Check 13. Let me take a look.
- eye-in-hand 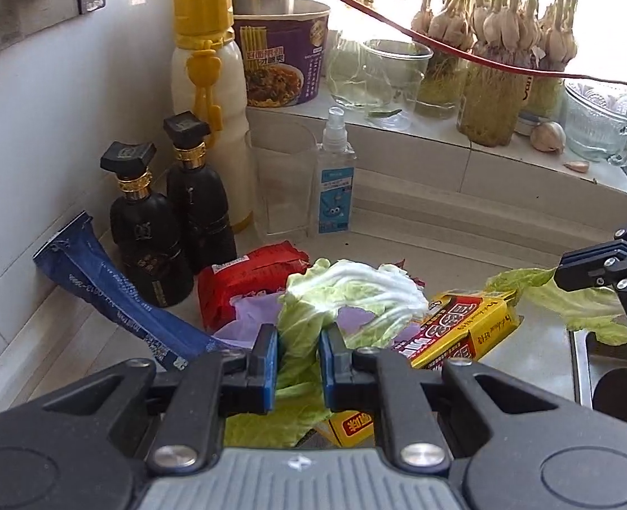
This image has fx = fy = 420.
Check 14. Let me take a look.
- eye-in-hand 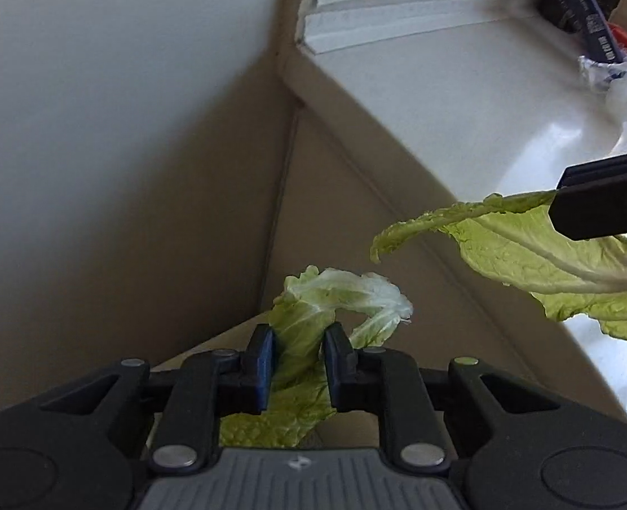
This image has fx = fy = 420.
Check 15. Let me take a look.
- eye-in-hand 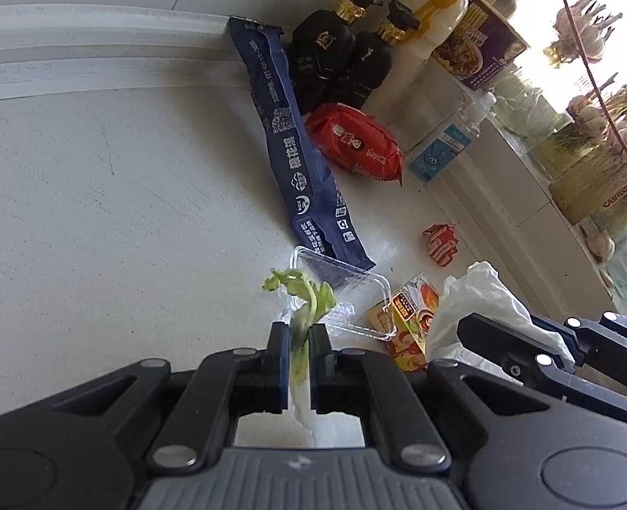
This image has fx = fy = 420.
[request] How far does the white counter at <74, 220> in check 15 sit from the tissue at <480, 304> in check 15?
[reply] approx 23.4 cm
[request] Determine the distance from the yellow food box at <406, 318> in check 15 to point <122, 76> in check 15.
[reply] approx 29.8 cm
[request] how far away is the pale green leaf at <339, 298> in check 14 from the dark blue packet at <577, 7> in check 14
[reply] approx 44.1 cm
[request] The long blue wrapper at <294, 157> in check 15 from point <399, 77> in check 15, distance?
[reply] roughly 19.7 cm
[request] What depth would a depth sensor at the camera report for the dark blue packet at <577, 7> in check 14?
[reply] Depth: 33.4 cm.
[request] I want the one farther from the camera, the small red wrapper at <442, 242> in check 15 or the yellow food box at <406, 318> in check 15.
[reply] The small red wrapper is the farther one.
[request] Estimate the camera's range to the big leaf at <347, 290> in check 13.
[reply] Around 17.5 cm.
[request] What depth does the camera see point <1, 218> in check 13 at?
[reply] I'd say 22.8 cm.
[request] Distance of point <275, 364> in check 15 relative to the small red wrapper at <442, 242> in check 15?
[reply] Around 34.4 cm.
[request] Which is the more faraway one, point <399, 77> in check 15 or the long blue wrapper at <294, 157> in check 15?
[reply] I'd go with point <399, 77> in check 15.
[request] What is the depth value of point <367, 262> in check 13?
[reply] Roughly 42.4 cm from the viewpoint.
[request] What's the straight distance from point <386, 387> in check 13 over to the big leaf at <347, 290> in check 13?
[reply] That's roughly 9.0 cm.
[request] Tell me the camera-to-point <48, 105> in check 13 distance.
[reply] The camera is 24.3 cm from point <48, 105> in check 13.
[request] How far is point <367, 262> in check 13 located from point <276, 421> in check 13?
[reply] Around 29.5 cm, point to point.
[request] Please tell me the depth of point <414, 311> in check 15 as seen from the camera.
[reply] Its depth is about 31.2 cm.
